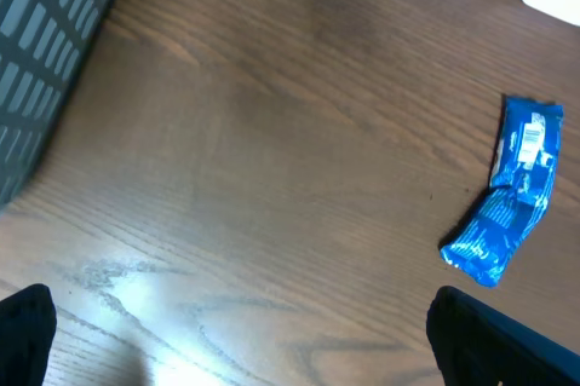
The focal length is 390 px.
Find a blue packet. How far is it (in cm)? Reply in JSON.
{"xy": [509, 214], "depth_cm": 36.6}
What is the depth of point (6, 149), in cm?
25.5
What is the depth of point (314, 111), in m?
0.376
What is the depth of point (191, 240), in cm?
36.4
